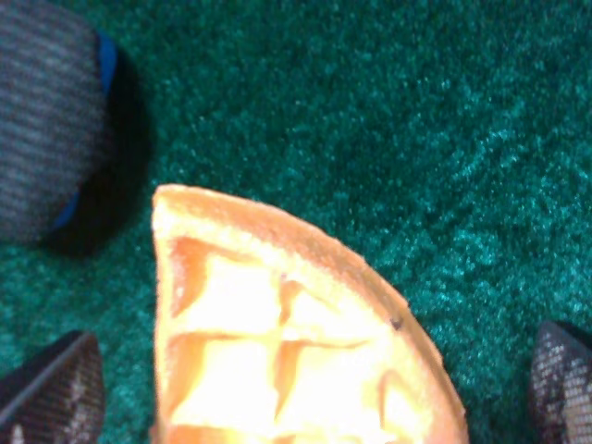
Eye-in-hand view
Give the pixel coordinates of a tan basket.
I don't see a tan basket.
Where in the image can you see the wedge?
(277, 351)
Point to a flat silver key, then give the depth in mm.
The camera can't see the flat silver key from here.
What depth would a depth sensor at the camera report for the surface at (400, 339)?
Roughly 125 mm.
